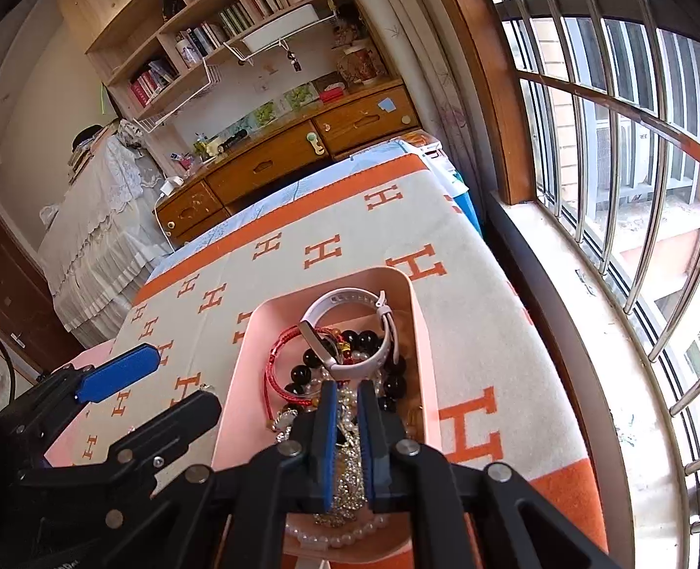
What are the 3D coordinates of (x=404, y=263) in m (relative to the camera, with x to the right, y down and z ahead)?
(0.049, -0.019, 0.267)

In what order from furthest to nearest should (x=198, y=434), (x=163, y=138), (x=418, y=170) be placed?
(x=163, y=138) > (x=418, y=170) > (x=198, y=434)

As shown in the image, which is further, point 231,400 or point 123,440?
point 231,400

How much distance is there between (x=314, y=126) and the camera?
941 millimetres

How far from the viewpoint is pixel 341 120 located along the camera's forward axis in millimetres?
922

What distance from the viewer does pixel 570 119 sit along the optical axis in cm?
54.5

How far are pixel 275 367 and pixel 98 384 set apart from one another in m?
0.140

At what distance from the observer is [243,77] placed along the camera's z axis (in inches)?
47.48

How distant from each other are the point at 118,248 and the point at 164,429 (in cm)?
153.3

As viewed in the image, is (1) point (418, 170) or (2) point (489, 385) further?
(1) point (418, 170)

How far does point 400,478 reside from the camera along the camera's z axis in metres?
0.067

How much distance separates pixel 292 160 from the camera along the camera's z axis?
3.362 feet

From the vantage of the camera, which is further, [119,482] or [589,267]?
[589,267]

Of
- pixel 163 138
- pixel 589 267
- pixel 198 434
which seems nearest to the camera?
pixel 198 434

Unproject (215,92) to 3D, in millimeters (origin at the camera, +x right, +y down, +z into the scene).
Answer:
(-701, -1040, 1243)

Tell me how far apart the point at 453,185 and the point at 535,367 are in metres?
0.526

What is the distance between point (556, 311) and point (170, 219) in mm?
1462

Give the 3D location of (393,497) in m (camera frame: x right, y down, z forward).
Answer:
(0.011, 0.053, 0.061)

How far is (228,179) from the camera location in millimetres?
1075

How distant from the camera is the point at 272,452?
0.073 meters

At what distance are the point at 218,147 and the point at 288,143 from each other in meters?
0.596

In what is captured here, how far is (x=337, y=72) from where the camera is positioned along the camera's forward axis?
47.31 inches

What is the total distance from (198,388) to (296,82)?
4.913ft
